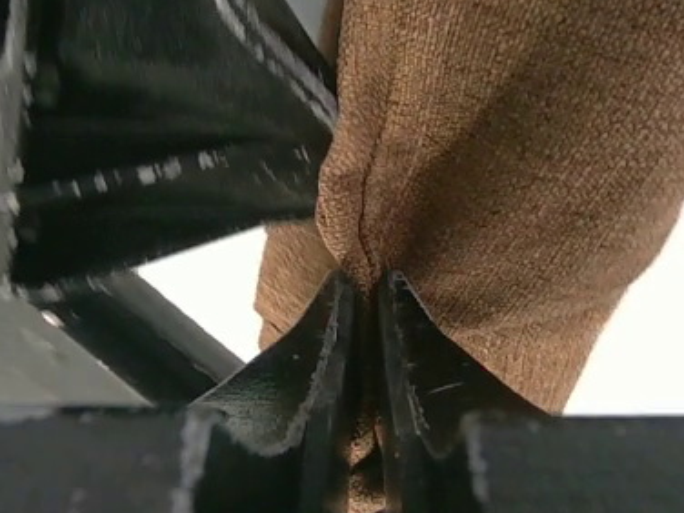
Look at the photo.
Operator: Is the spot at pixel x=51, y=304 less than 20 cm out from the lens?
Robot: No
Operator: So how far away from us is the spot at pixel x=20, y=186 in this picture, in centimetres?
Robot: 10.2 cm
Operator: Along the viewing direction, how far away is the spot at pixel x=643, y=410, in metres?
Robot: 0.181 m
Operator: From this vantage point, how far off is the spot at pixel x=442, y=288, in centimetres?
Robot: 14.2 cm
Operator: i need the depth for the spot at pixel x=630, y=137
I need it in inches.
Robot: 4.9 in
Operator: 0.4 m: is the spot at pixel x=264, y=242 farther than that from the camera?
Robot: No
